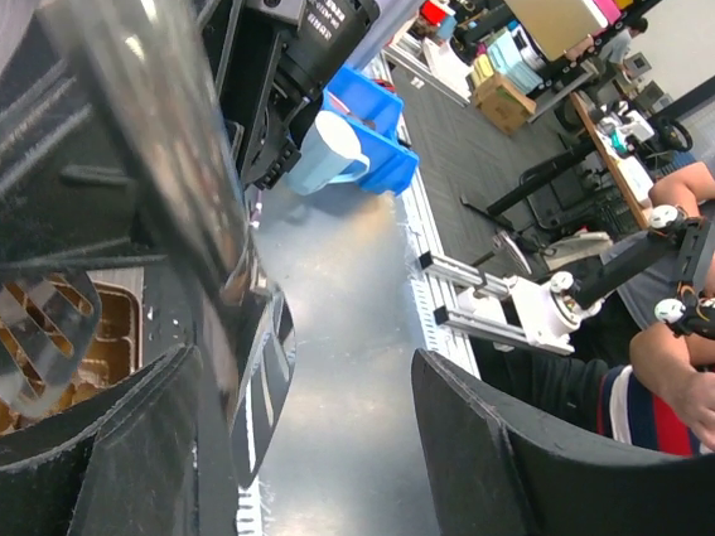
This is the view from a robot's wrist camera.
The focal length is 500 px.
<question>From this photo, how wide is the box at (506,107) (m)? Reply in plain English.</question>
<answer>The box at (506,107) is roughly 0.33 m across.</answer>
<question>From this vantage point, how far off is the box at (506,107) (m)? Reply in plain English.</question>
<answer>The box at (506,107) lies at roughly 4.25 m from the camera.</answer>
